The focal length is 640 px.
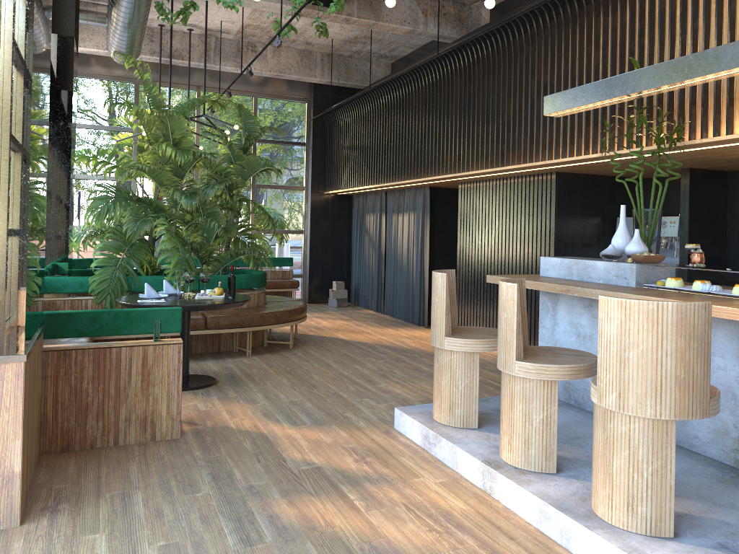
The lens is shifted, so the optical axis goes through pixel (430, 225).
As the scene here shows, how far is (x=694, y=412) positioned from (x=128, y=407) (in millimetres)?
3310

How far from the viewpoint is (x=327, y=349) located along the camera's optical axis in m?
7.33

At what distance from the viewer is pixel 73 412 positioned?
3.88 meters

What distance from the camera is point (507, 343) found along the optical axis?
134 inches

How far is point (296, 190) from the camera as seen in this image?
1185 cm

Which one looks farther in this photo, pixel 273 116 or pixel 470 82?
pixel 273 116

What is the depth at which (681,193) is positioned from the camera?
6057 mm

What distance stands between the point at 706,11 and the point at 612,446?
10.4 feet

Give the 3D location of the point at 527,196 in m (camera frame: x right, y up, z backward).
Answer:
(1.07, 0.32, -7.08)

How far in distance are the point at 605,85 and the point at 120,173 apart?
5167mm

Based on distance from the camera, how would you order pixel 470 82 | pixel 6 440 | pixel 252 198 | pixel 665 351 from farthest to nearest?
1. pixel 252 198
2. pixel 470 82
3. pixel 6 440
4. pixel 665 351

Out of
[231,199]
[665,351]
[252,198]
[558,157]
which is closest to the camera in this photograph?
[665,351]

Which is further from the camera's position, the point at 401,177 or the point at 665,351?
the point at 401,177

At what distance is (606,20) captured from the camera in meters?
5.32

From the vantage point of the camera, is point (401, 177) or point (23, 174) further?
point (401, 177)

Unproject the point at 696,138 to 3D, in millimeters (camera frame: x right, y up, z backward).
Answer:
(1877, 615, -4533)

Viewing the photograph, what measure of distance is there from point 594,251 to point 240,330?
3837 millimetres

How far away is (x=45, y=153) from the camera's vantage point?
365cm

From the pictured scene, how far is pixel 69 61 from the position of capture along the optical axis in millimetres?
6472

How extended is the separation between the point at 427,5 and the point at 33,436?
6660 mm

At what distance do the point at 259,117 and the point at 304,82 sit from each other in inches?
41.4

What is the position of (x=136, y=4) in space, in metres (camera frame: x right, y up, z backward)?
(-2.86, 2.14, -6.20)

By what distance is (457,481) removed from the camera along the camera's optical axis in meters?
3.54
